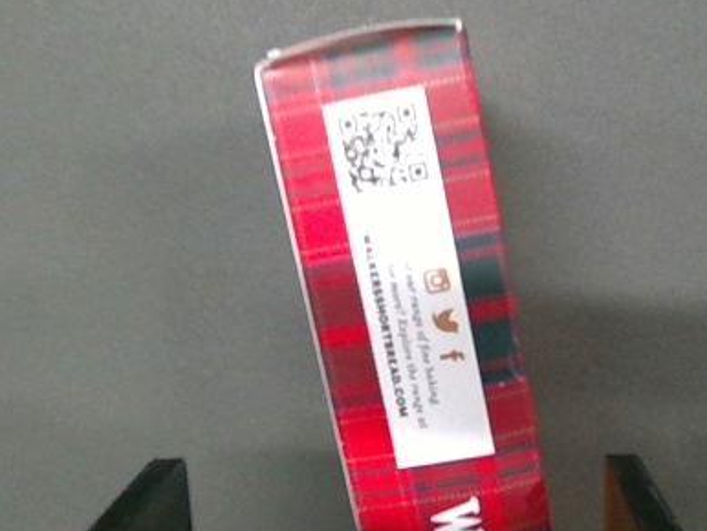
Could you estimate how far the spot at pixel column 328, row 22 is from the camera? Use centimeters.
~22.5 centimeters
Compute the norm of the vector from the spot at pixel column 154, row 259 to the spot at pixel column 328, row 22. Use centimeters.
~9.7 centimeters
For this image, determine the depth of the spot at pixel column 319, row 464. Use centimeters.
~25.0 centimeters
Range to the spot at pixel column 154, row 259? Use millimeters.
~248 millimeters
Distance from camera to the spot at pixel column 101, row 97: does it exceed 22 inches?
no
